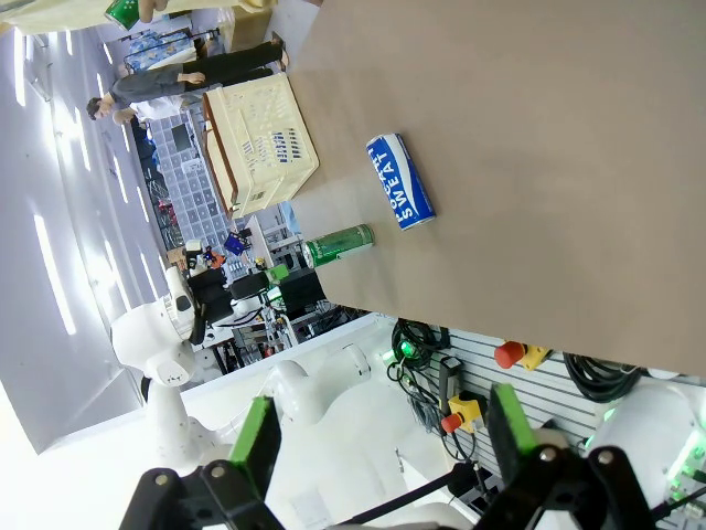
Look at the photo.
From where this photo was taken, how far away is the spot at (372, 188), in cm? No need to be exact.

Around 66 cm.

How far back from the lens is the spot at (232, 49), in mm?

Estimated at 2805 mm.

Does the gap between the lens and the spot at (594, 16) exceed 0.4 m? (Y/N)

N.

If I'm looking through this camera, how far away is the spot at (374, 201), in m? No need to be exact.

Approximately 0.68 m.

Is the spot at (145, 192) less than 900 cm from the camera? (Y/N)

Y.

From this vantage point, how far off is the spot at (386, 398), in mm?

Maybe 1832 mm.

